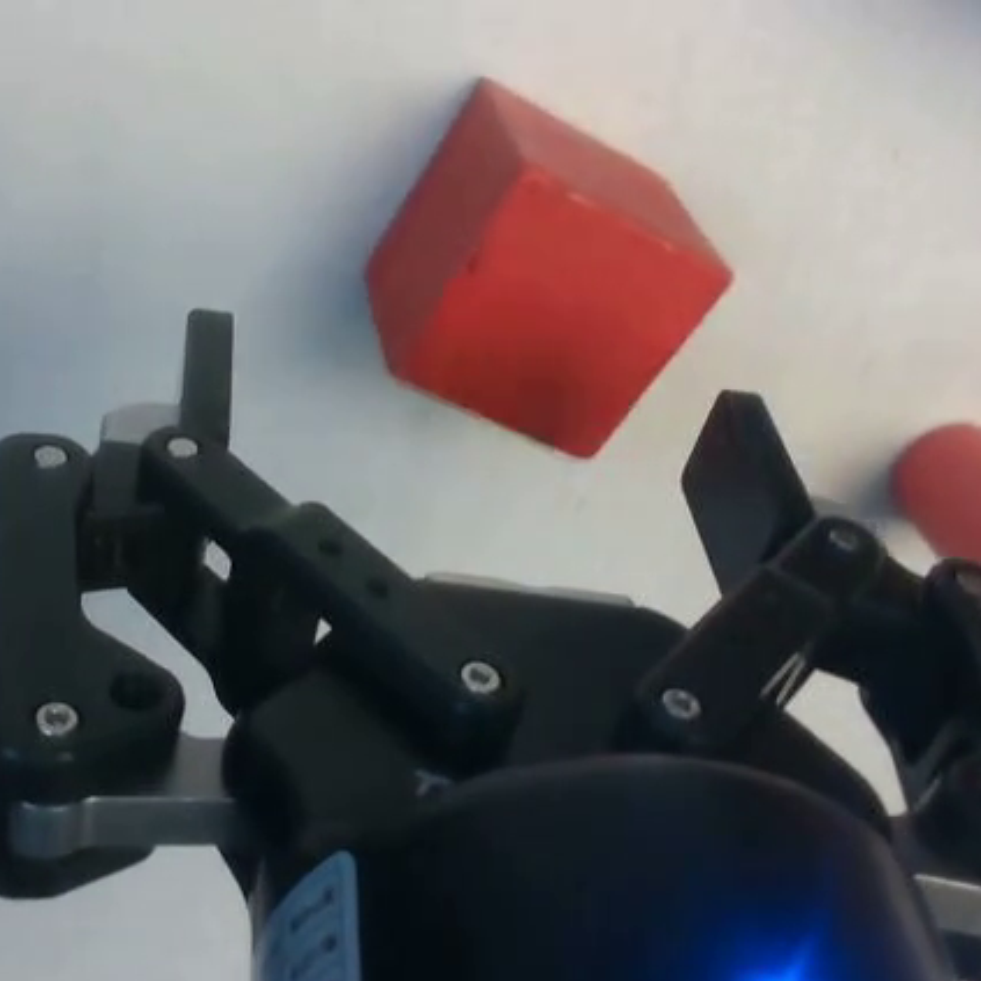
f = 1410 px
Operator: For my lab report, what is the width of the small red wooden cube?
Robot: Approximately 67 mm
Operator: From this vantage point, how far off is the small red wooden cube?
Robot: Approximately 265 mm
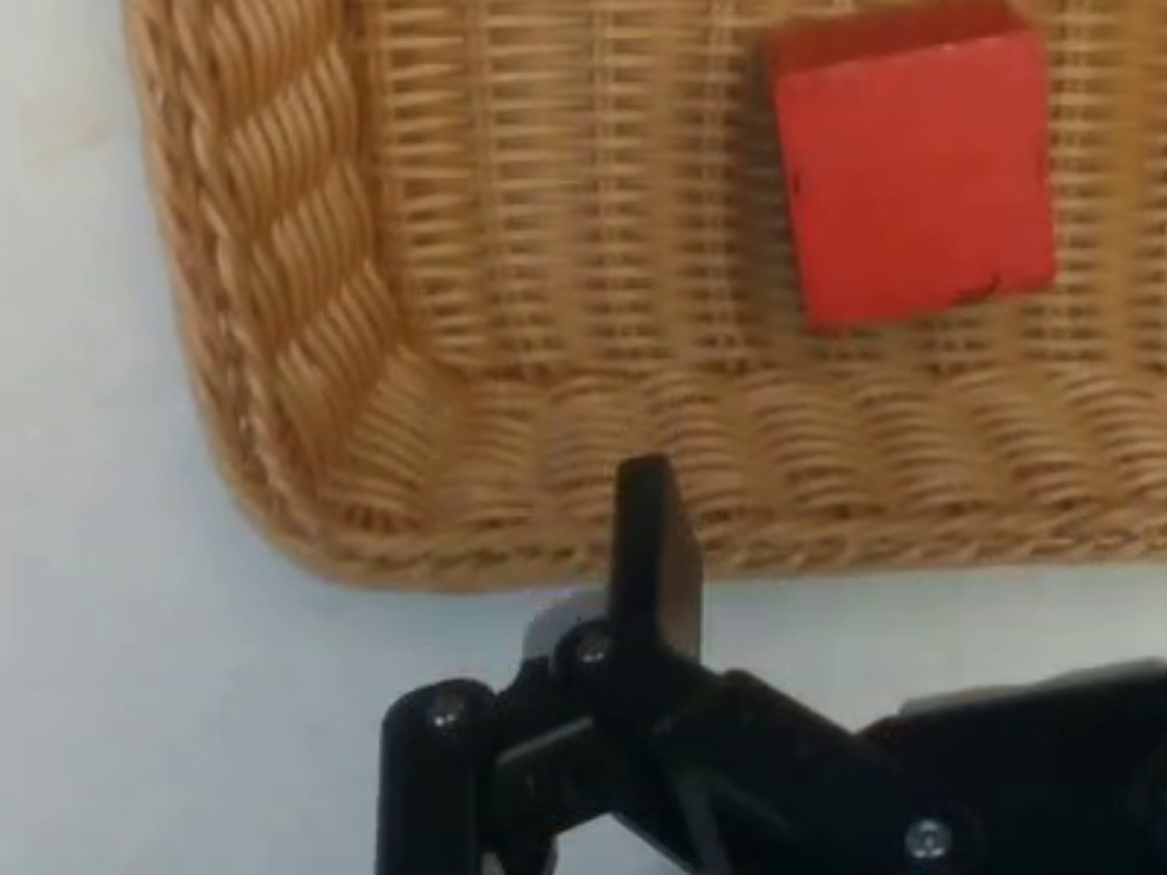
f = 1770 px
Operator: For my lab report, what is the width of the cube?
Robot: Approximately 50 mm
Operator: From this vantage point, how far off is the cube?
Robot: Approximately 337 mm
